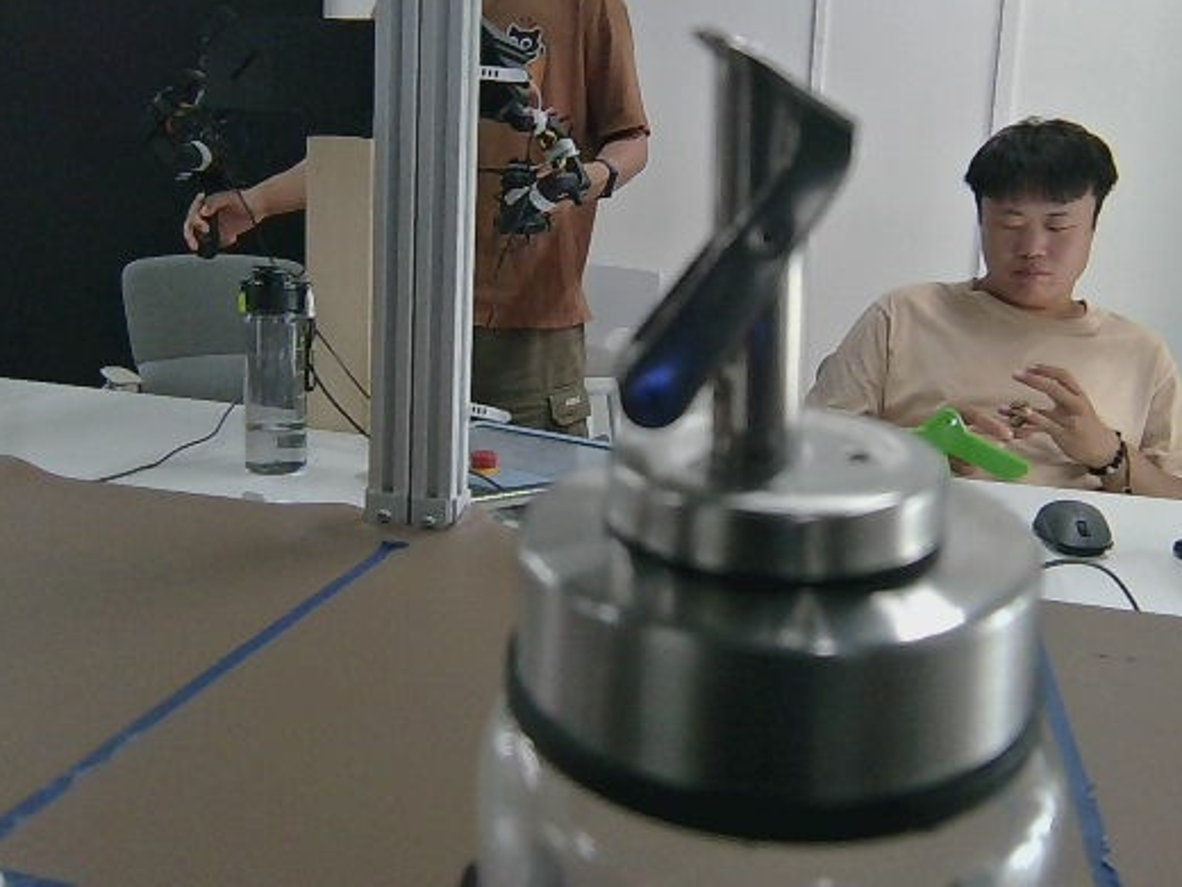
Edge to edge, how wide is the bottle at pixel 273,294? Roughly is fine.
6cm.
Looking at this picture, how long is the bottle at pixel 273,294? Roughly is fine.
24cm.
Estimate the camera's range to the bottle at pixel 273,294. Roughly is fine.
119cm.
